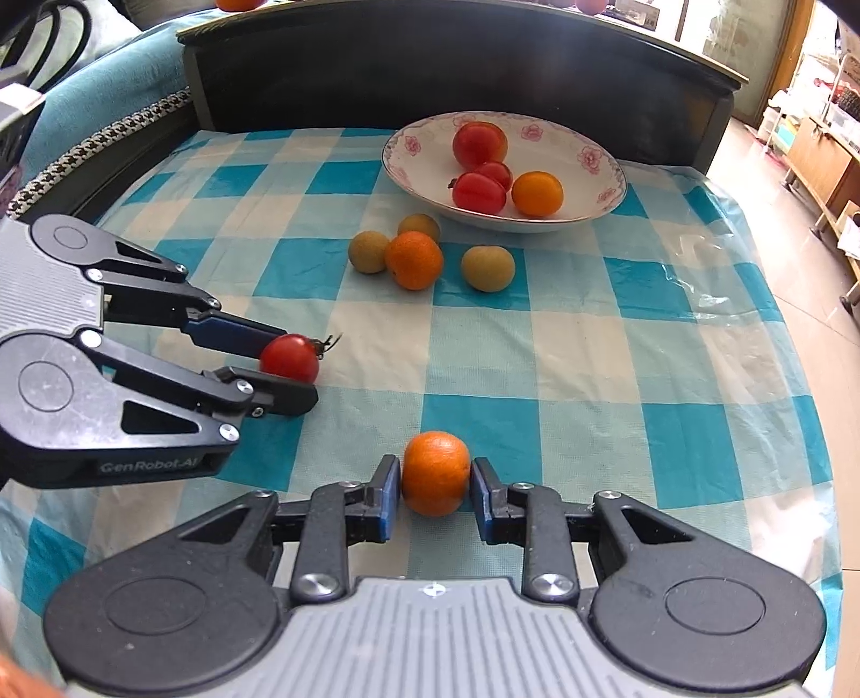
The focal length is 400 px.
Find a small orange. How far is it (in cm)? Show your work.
Position in the image: (434, 486)
Edge pixels: (433, 516), (438, 431)
Span in pixels = √((438 − 433)² + (516 − 431)²) = 85 px
Actual span ≈ 2.9 cm
Depth = focal length × actual span / span in pixels = 400 × 2.9 / 85 = 13.6 cm
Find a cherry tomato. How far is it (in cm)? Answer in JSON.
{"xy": [476, 192], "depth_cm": 23.9}
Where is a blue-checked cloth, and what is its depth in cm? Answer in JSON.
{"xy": [634, 360], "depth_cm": 20.1}
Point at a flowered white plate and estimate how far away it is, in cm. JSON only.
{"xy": [419, 161], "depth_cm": 28.8}
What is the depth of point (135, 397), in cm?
9.2
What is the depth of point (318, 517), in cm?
8.0
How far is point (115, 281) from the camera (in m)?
0.117
